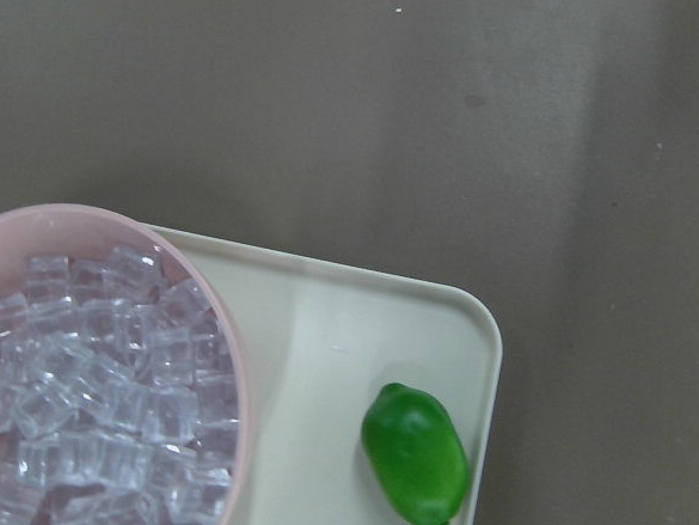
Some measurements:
true distance the spot at pixel (51, 432) to the spot at pixel (74, 523) - 0.047m
depth at the spot at pixel (463, 508) - 0.303m
the spot at pixel (75, 142) camera depth - 0.388m
estimated depth of the spot at pixel (51, 432) - 0.284m
